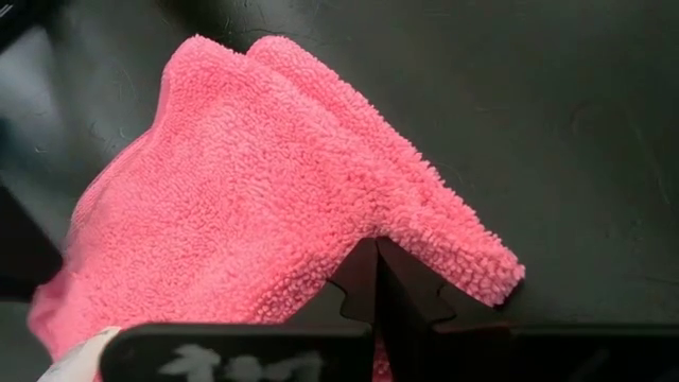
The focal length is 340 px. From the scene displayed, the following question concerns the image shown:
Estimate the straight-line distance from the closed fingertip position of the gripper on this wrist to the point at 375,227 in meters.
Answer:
0.007

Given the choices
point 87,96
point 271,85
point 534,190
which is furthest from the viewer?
point 87,96

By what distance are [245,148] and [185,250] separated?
4.8 centimetres

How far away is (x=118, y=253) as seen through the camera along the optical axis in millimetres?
148

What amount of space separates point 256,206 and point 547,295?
0.323 ft

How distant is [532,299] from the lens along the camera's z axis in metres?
0.091

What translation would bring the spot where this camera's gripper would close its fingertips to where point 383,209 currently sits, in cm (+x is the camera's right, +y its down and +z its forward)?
(0.3, -1.3, 0.1)

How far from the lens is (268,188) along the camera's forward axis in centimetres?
13.1

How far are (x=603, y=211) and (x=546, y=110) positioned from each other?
34 mm

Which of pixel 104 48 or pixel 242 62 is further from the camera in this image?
pixel 104 48

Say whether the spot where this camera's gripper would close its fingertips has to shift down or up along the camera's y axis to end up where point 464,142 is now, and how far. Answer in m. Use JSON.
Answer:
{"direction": "up", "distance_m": 0.035}

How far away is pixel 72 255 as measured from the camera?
15.4 centimetres

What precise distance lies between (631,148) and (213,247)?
14.0 centimetres

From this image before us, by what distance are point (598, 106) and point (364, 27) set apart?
92 mm

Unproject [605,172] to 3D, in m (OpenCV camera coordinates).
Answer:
(0.073, -0.006, 0.095)

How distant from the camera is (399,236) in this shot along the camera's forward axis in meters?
0.106

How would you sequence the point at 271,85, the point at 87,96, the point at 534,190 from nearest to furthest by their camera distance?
the point at 534,190 < the point at 271,85 < the point at 87,96

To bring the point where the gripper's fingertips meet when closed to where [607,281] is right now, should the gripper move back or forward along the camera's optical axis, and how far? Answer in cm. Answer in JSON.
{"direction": "back", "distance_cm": 2.3}

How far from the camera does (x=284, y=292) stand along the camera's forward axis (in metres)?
0.114

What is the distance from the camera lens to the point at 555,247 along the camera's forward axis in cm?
9.2

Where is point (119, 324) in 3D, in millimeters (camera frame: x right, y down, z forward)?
(-87, 52, 134)

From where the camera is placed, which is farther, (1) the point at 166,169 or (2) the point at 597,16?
(1) the point at 166,169

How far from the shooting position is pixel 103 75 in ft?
0.681

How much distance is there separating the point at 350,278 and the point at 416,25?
0.354 feet

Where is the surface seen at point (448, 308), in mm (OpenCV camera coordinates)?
(20, 21, 62)

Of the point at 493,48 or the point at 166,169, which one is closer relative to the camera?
the point at 493,48

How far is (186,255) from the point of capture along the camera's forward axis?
137 millimetres
